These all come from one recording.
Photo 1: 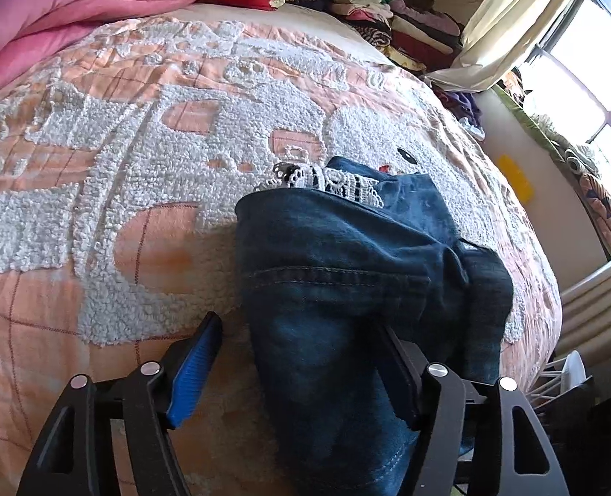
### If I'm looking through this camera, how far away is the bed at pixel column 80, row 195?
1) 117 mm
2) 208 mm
1)

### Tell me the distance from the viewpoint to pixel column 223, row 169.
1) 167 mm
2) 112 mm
1)

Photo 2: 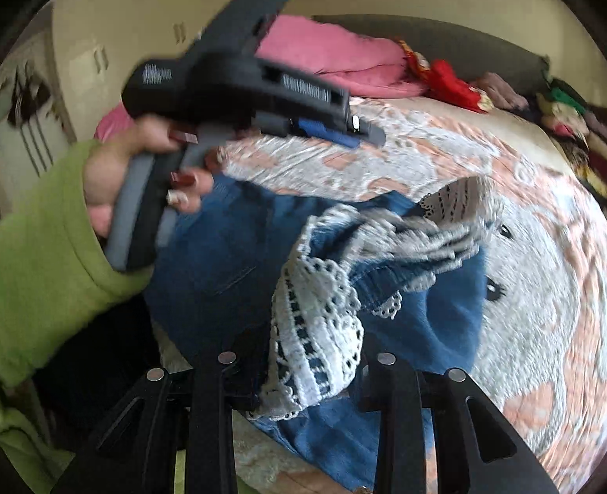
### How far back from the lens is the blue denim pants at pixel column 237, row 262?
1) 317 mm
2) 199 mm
2)

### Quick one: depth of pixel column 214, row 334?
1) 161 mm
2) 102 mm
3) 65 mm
1)

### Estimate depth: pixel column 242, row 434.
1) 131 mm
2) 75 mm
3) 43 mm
1)

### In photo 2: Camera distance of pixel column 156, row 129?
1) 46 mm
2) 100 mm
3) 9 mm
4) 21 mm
2)

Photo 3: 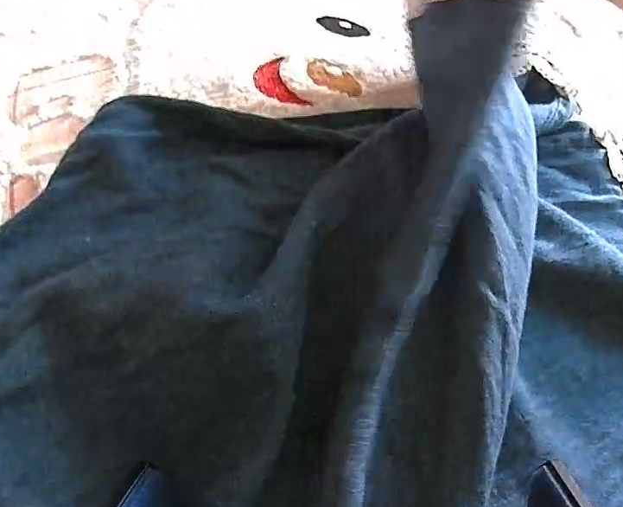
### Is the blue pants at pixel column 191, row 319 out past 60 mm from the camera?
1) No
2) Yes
2)

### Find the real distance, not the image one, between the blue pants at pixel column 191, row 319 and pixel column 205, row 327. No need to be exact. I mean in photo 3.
4 mm

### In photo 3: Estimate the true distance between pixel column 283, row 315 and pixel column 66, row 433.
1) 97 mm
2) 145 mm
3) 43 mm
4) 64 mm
4)

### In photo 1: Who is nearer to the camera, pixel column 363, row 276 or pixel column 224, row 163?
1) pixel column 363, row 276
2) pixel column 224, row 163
1)

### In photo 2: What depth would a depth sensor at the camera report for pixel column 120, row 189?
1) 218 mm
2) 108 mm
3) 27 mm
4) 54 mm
2)

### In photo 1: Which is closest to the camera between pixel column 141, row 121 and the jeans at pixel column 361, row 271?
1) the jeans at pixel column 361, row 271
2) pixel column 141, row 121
1)

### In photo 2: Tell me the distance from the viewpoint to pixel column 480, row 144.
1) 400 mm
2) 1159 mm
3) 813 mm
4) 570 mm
1)

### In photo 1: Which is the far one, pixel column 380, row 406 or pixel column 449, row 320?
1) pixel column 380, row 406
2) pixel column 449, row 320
2)

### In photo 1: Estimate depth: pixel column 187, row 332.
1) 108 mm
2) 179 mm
1)

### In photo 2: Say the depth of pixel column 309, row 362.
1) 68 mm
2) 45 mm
1)

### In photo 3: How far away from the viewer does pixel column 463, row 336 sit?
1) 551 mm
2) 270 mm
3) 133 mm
3)

